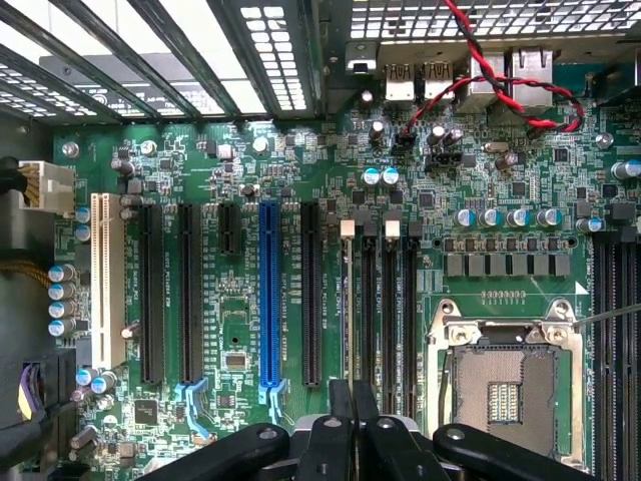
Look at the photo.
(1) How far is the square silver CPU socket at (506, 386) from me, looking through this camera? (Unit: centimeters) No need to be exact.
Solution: roughly 19 centimeters
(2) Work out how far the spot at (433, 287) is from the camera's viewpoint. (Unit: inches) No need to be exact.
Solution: roughly 8 inches
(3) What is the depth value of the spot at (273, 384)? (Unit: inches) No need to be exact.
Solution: roughly 8 inches
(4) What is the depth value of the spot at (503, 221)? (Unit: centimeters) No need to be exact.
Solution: roughly 20 centimeters
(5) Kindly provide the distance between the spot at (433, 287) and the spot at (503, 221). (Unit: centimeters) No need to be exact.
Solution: roughly 5 centimeters
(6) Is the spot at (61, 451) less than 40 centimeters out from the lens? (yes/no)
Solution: yes
